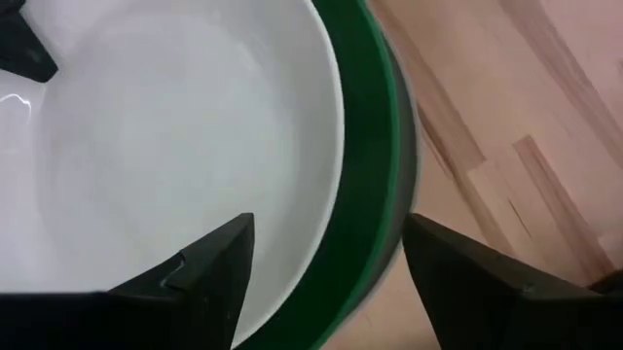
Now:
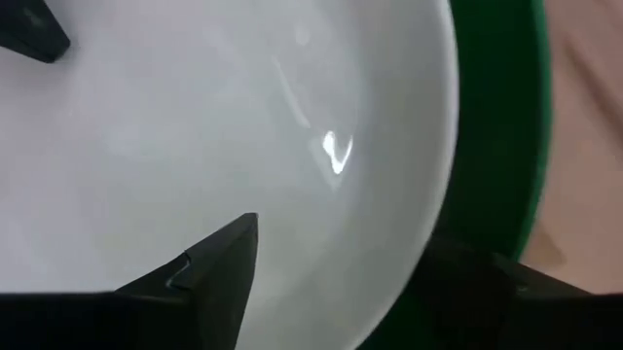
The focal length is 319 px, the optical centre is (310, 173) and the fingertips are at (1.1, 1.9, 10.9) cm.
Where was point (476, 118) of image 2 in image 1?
[353, 138]
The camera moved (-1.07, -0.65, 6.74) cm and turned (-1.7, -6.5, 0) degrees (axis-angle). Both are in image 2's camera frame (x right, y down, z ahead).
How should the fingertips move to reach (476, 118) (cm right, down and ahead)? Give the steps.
In image 1: (353, 138)
Lens distortion: small
Without the rotation = (353, 138) rotated by (1.7, 6.5, 0) degrees = (391, 127)
Parallax in x = 391 - 476 = -85 px
Pixels from centre = 391 - 310 = 81 px
Depth = (focal length * move right - pixels from centre * move ahead) / parallax = (319 * (-1.07) - 81 * 6.74) / (-85) = (-341.33 - 545.94) / (-85) = -887.27 / (-85) = 10.4 cm
Right of the camera = (x - centre x) * depth / focal length = (476 - 310) * 10.4 / 319 = 5.4 cm
Down from the camera = (y - centre y) * depth / focal length = (118 - 173) * 10.4 / 319 = -1.8 cm
From the fingertips = (right, down, depth) - fingertips = (5.4, -1.8, 10.4) - (1.1, 1.9, 10.9) = (4.3, -3.7, -0.5) cm
Between the fingers? no
